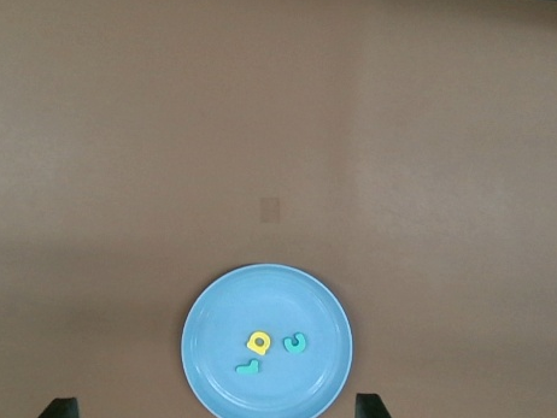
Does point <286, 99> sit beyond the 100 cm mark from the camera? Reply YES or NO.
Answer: NO
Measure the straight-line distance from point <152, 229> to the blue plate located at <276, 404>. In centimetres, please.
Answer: Approx. 25.6 cm
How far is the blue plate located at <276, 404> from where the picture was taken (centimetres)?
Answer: Approx. 54.9 cm
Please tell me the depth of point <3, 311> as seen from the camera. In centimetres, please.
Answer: Approx. 53.8 cm
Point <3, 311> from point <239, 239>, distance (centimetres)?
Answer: Approx. 30.0 cm
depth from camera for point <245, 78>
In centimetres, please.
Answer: Approx. 55.7 cm
